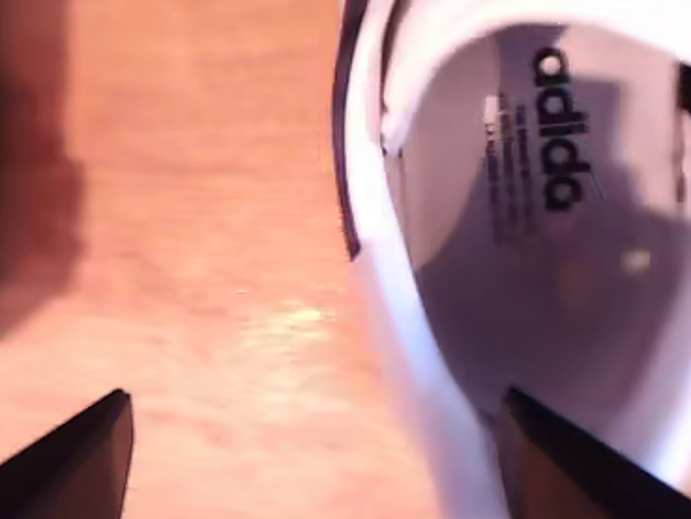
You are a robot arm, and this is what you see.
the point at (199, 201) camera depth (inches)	10.1
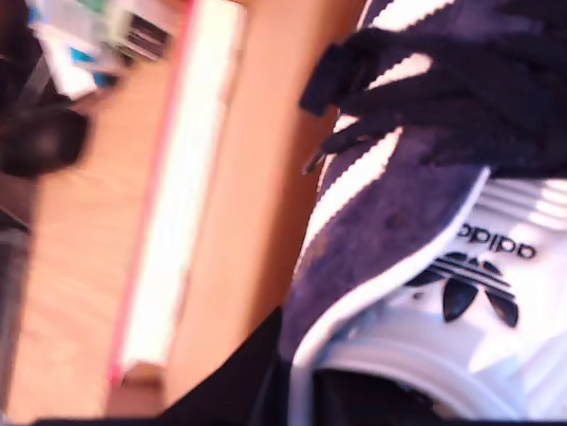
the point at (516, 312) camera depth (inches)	3.5
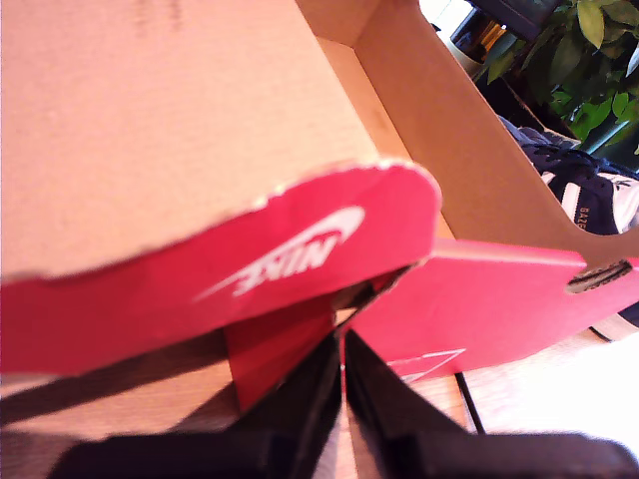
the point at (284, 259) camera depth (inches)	3.2
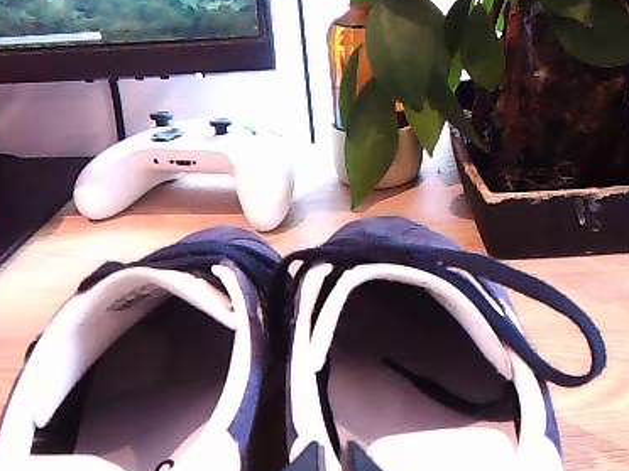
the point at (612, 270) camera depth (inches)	16.9
